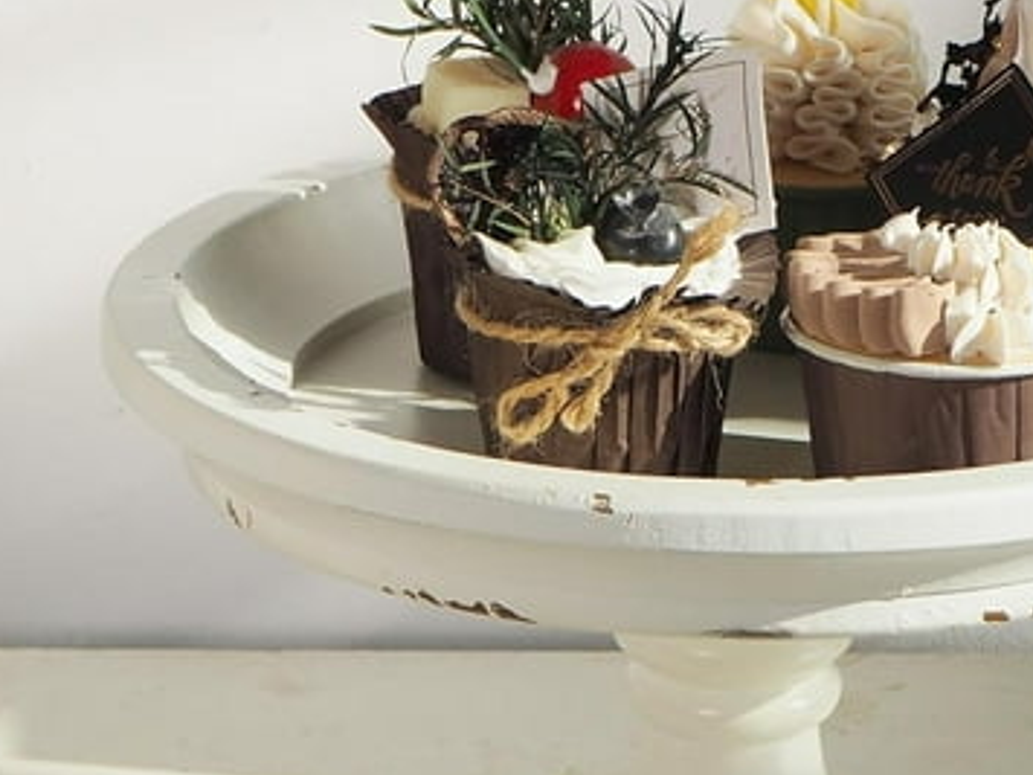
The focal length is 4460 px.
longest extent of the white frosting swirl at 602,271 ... 56 millimetres
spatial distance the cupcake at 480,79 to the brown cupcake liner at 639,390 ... 125 millimetres
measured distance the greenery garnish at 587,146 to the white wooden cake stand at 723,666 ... 124 millimetres
